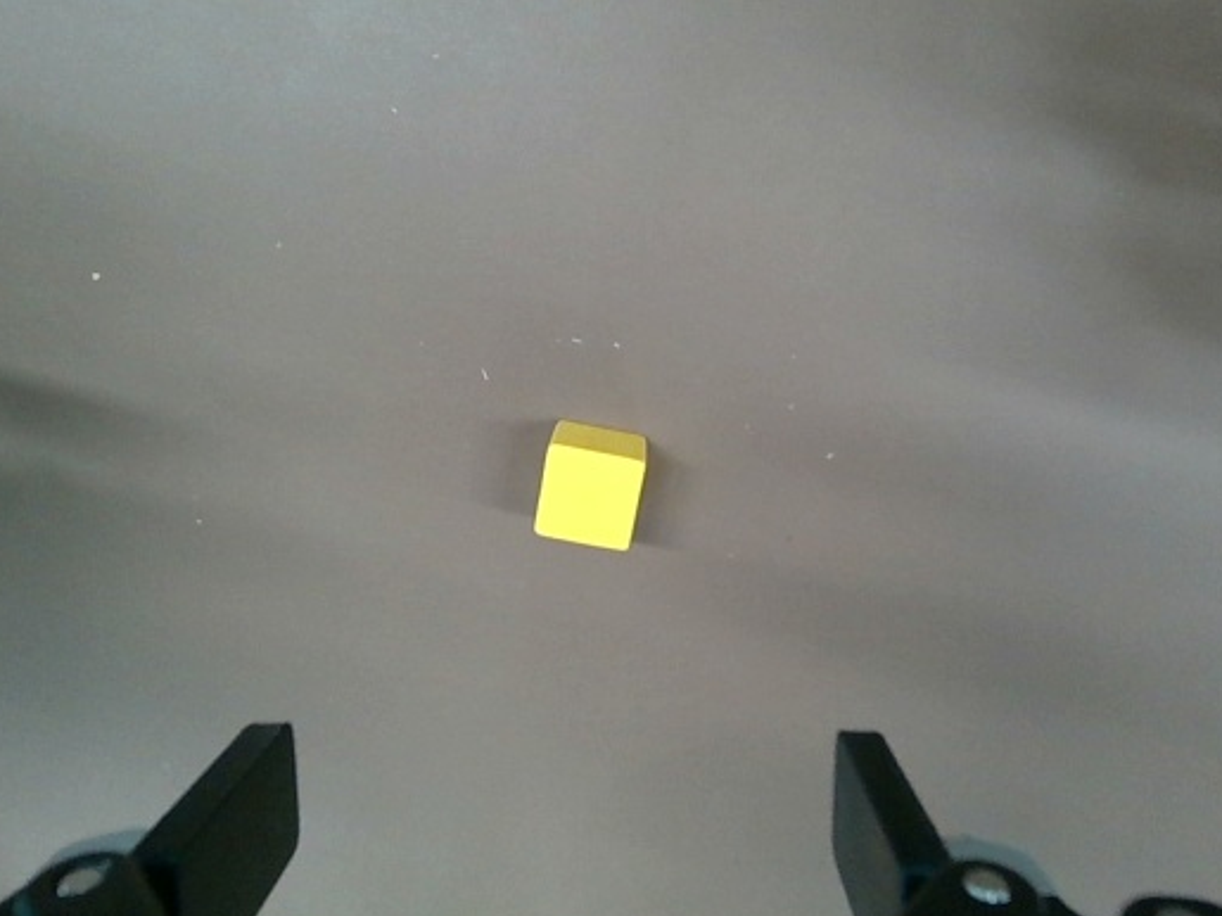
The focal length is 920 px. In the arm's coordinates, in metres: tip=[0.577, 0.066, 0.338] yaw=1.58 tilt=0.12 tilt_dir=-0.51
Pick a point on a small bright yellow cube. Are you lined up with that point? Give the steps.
Small bright yellow cube: pixel (594, 463)
Where the gripper would land: (646, 391)
Gap right in the picture ≈ -0.025 m
Gap up in the picture ≈ -0.029 m
Picture right, in the arm's axes = (cos(yaw), sin(yaw)) = (cos(1.58), sin(1.58)) = (-0.009, 1.000)
Picture up, in the arm's axes = (-sin(yaw), cos(yaw)) = (-1.000, -0.009)
Move = gap right × picture right + gap up × picture up = -0.025 × (-0.009, 1.000) + (-0.029) × (-1.000, -0.009) = (0.029, -0.025) m
New position = tip + move = (0.577, 0.066) + (0.029, -0.025) = (0.606, 0.041) m
Length of the move = √(0.029² + (-0.025)²) = 0.038 m
Lined up (within 0.02 m)? 0.038 ≥ 0.02, so no
